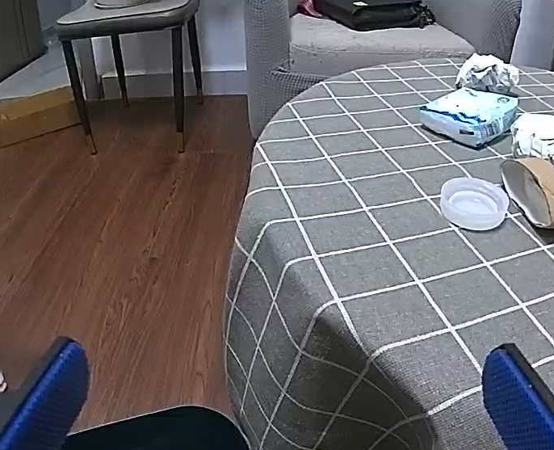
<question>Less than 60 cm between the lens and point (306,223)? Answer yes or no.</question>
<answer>Yes.</answer>
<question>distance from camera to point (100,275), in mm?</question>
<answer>1024 mm.</answer>
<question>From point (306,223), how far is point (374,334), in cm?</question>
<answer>8.5 cm.</answer>
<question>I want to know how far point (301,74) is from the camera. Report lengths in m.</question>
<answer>1.170 m.</answer>
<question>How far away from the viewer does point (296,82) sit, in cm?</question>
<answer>117.9 cm.</answer>
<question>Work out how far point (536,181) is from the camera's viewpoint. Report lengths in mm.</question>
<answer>252 mm.</answer>
